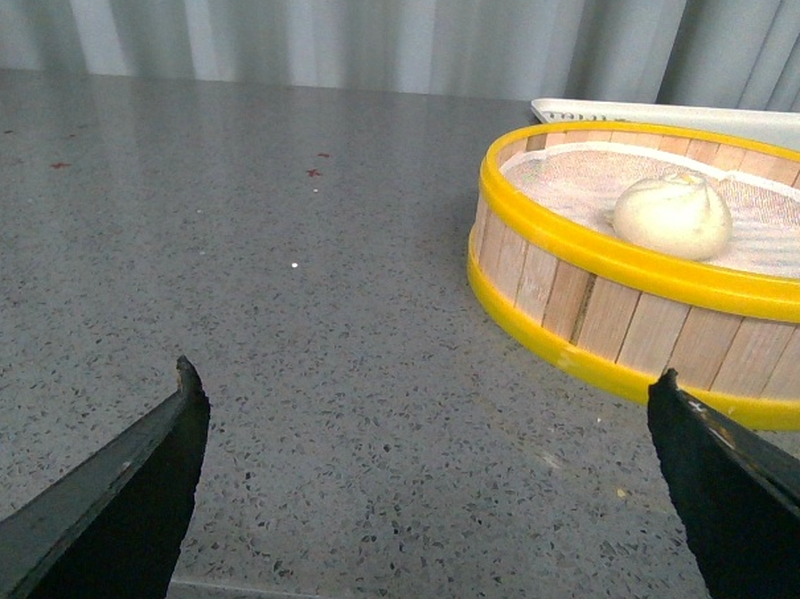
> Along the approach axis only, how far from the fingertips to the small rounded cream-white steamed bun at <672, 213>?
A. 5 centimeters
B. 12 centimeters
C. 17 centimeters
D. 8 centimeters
C
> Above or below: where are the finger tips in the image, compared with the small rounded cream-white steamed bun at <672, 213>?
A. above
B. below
B
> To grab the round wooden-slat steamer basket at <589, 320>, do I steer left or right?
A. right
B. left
A
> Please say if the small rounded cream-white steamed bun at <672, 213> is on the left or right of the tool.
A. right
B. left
A
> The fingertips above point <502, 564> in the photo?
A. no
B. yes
B
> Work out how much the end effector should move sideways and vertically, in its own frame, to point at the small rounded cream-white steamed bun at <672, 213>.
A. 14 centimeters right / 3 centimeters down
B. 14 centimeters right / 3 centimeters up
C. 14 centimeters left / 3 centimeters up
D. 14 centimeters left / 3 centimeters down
A
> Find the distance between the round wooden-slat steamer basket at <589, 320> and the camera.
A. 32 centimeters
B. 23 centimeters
B
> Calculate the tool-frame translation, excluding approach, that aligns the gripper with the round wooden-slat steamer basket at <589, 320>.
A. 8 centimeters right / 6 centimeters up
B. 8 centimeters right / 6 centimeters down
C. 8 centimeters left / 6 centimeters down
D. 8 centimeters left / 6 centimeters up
B
